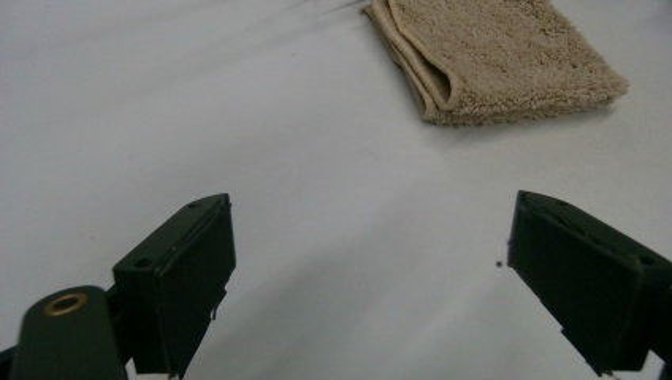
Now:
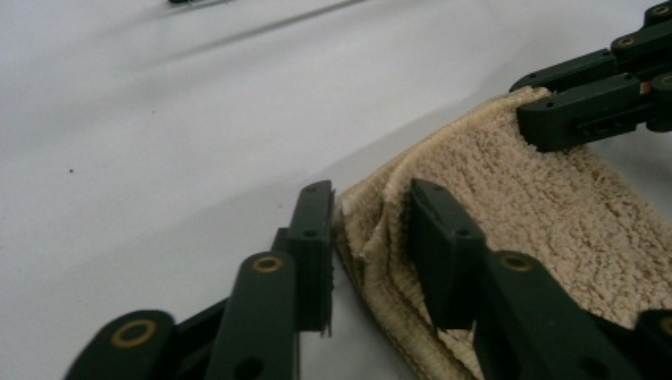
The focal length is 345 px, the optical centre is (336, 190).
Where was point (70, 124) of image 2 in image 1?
[287, 41]
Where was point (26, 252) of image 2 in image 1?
[284, 83]
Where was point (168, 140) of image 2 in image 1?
[331, 45]
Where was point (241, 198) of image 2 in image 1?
[372, 65]
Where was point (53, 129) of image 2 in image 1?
[280, 43]
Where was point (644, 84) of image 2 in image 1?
out of view
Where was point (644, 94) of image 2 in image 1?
out of view
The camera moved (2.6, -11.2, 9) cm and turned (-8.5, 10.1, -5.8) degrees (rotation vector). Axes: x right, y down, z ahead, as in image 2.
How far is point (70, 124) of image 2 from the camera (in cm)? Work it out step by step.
Same point in image 1: (287, 41)
Lens distortion: small
Without the rotation = (287, 41) rotated by (8.5, -10.1, 5.8) degrees = (236, -40)
Disparity in x = 236 - 70 = 166 px
Pixels from centre = 236 - 336 = -100 px
Depth = (focal length * move right - pixels from centre * move ahead) / disparity = (345 * 2.6 - (-100) * 9) / 166 = (897 - (-900)) / 166 = 1797 / 166 = 10.8 cm
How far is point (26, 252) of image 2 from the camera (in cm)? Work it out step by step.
Same point in image 1: (284, 83)
Lens distortion: small
Without the rotation = (284, 83) rotated by (8.5, -10.1, 5.8) degrees = (229, 9)
Disparity in y = 9 - 252 = -243 px
Pixels from centre = 9 - 190 = -181 px
Depth = (focal length * move down - pixels from centre * move ahead) / disparity = (345 * (-11.2) - (-181) * 9) / (-243) = (-3864 - (-1629)) / (-243) = -2235 / (-243) = 9.2 cm
